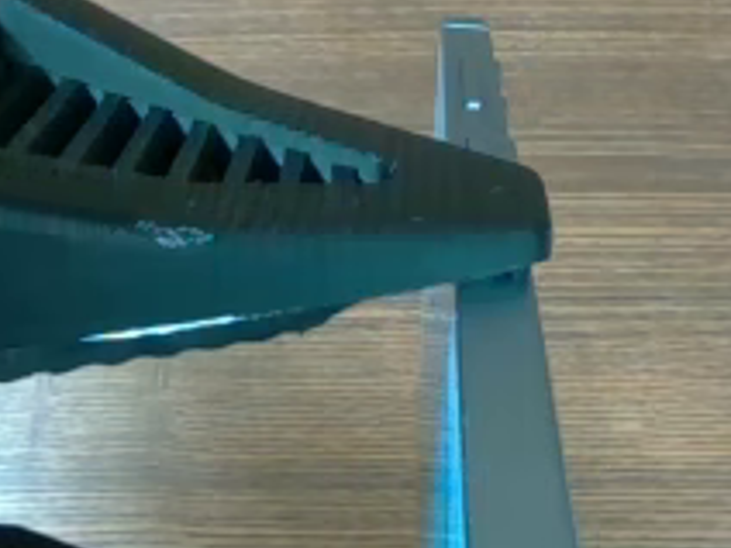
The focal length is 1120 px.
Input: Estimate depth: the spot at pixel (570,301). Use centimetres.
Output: 36.1 centimetres
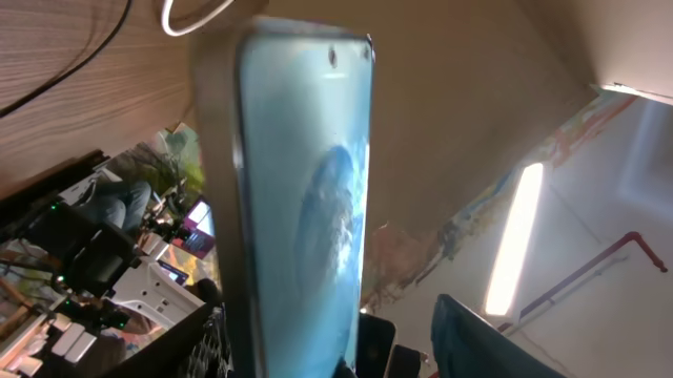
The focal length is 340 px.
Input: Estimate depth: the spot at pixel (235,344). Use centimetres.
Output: 8.7 centimetres
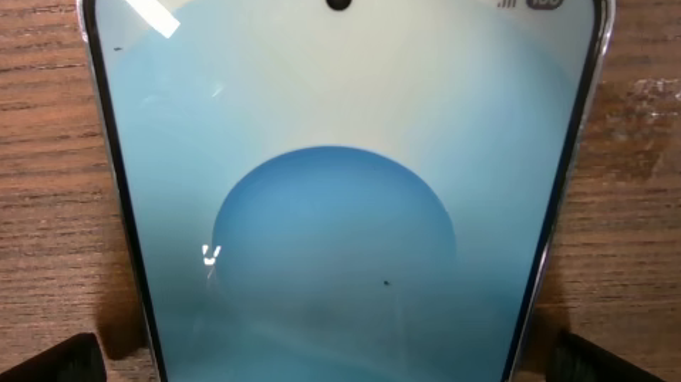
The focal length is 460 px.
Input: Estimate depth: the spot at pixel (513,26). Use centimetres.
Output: 6.7 centimetres
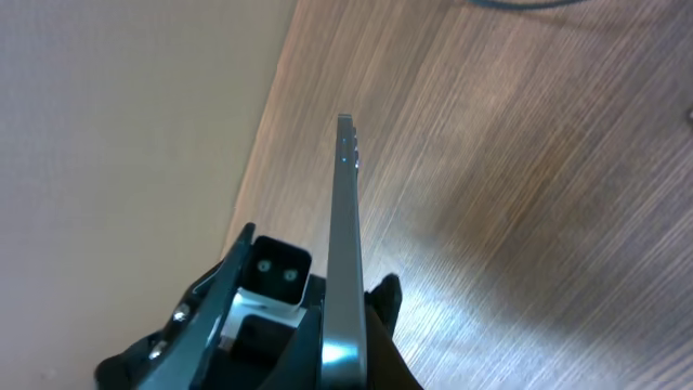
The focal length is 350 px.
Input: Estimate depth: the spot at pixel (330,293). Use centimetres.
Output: 7.8 centimetres
